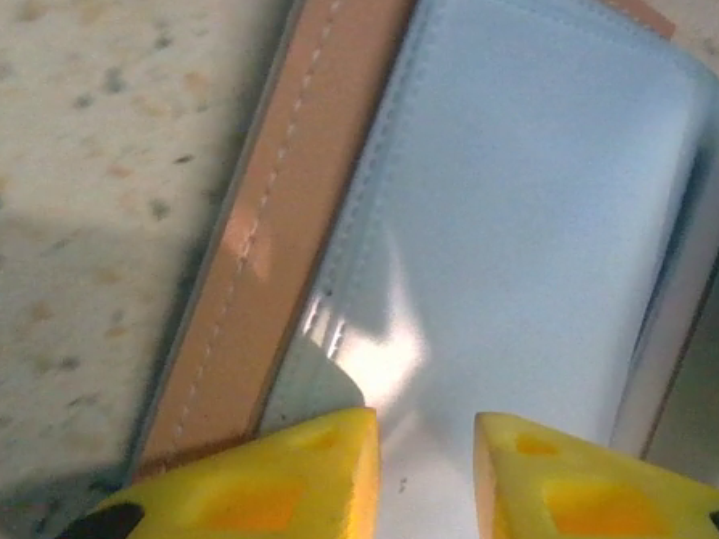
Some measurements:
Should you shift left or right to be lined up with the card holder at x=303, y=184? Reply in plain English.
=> To reach the card holder at x=303, y=184, the hand has to go left.
